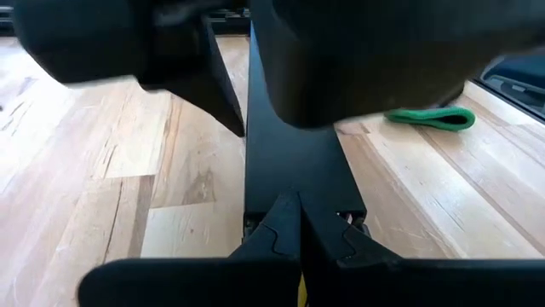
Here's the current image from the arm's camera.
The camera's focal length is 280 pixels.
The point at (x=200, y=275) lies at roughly thirty-five millimetres from the camera.
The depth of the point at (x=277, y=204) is ninety millimetres.
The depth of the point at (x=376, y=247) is sixty-three millimetres.
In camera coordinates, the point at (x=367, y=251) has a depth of sixty-one millimetres.
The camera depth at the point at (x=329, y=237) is sixty-nine millimetres.
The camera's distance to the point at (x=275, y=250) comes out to sixty-one millimetres.
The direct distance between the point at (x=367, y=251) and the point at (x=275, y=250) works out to twenty millimetres.
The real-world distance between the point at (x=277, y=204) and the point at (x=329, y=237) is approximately twenty-five millimetres.
